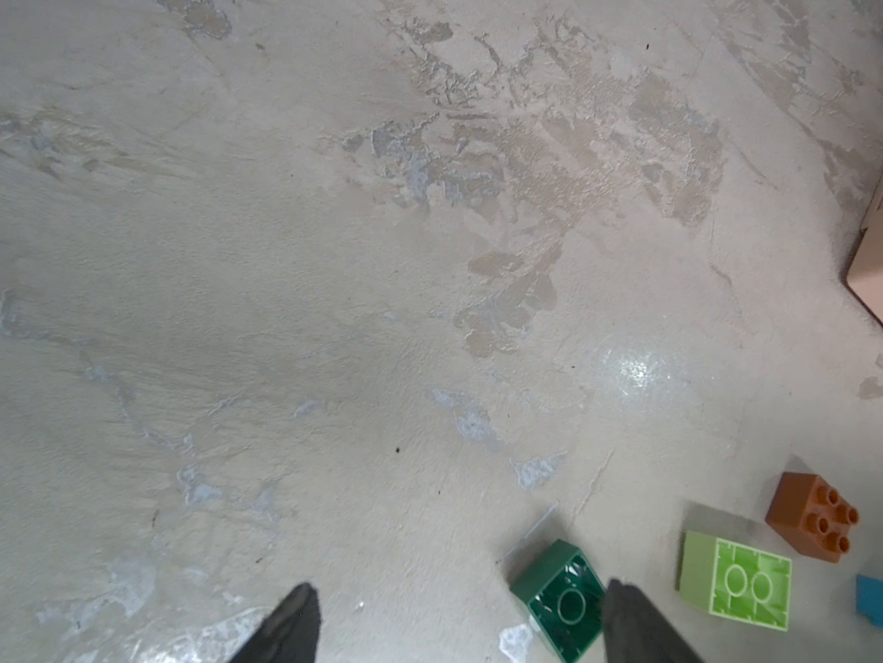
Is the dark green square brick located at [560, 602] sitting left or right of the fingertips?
Right.
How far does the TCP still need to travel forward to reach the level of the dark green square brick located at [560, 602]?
5.5 centimeters.
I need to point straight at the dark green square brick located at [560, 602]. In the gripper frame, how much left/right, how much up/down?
Right by 3.6 centimeters; down by 7.5 centimeters.
